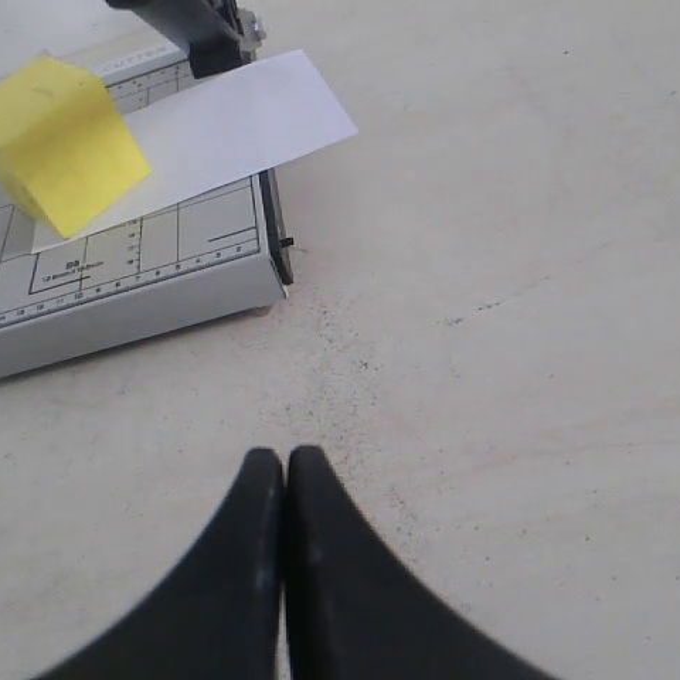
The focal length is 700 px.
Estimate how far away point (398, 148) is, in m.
0.396
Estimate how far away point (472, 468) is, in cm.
26.0
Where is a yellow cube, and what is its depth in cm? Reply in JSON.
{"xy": [50, 133], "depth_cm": 33.6}
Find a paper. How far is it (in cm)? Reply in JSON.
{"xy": [269, 112], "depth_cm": 39.1}
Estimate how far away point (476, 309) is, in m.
0.306
